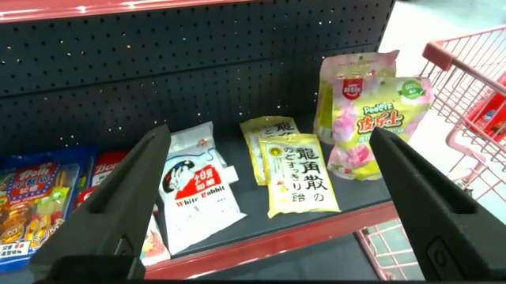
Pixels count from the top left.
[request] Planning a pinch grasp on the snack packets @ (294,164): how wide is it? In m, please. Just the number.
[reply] 0.122
